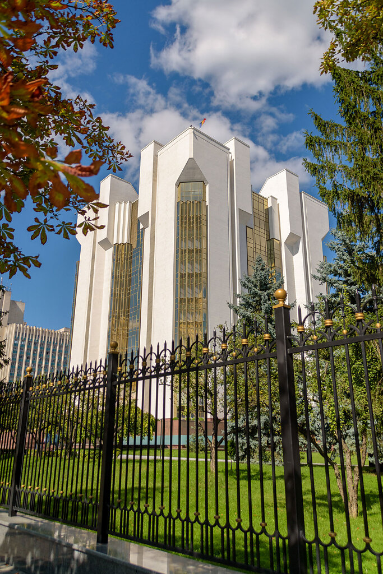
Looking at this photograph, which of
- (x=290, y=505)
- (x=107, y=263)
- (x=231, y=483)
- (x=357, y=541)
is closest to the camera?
(x=290, y=505)

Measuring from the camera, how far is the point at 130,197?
50.5 metres

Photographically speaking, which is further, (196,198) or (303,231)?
(303,231)

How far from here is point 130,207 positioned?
150 ft

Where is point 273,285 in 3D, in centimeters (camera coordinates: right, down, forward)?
(478, -11, 2361)

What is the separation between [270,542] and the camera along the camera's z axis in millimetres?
3082

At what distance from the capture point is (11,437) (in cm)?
682

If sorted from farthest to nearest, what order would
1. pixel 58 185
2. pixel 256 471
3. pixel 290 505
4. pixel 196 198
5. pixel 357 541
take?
pixel 196 198, pixel 256 471, pixel 357 541, pixel 290 505, pixel 58 185

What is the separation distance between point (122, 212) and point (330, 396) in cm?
3948

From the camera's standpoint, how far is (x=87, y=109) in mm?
4613

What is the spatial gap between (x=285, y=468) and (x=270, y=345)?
961 mm

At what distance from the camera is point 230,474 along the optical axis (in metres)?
12.1

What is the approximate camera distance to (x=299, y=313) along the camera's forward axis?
3.11 metres

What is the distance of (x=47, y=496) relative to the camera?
5.68 metres

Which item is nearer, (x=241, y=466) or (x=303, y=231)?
(x=241, y=466)

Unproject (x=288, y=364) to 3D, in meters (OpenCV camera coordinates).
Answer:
(0.79, 0.62, 3.30)

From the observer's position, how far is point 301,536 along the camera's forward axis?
2941 mm

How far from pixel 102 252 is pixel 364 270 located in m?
40.0

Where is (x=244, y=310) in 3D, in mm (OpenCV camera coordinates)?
(3048, 1332, 23281)

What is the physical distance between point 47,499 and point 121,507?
1.81 meters

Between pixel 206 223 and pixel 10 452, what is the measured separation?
3254 centimetres

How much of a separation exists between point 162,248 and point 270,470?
2676 centimetres
